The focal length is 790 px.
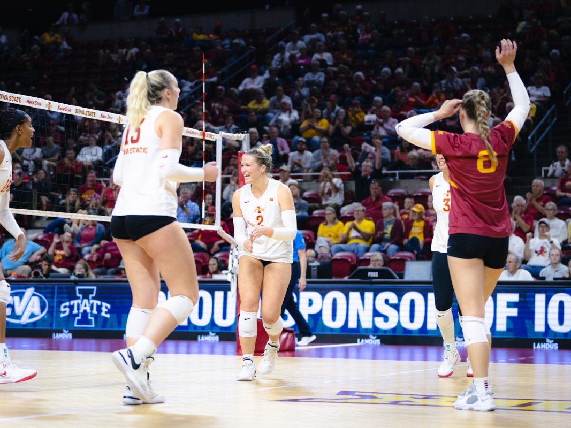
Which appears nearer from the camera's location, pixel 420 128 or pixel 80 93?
pixel 420 128

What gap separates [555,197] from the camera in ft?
45.1

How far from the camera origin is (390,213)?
13.6 meters

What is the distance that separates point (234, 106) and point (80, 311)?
25.2 ft

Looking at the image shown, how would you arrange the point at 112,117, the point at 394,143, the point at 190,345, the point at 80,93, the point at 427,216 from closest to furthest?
1. the point at 112,117
2. the point at 190,345
3. the point at 427,216
4. the point at 394,143
5. the point at 80,93

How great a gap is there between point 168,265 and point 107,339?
842cm

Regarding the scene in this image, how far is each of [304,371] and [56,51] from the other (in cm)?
1910

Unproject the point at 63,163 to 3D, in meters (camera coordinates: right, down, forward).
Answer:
(-3.92, -0.88, 13.84)

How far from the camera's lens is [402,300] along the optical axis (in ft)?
37.9

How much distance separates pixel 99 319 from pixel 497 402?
9019 millimetres

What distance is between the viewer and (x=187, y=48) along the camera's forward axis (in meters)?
22.0

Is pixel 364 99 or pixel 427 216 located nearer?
pixel 427 216

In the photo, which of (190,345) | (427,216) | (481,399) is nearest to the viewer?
(481,399)

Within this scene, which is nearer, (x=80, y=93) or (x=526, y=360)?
(x=526, y=360)

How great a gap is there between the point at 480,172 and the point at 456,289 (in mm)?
734

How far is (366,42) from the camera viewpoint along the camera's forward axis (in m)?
19.7

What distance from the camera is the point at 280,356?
29.9 ft

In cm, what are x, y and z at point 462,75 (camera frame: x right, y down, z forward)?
(382, -298, 1695)

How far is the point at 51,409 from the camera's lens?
14.6 feet

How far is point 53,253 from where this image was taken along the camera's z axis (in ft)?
48.7

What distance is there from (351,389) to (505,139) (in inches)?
81.8

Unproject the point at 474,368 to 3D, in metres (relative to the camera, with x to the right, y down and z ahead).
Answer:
(1.12, 0.92, 4.65)

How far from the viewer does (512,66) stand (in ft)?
16.5
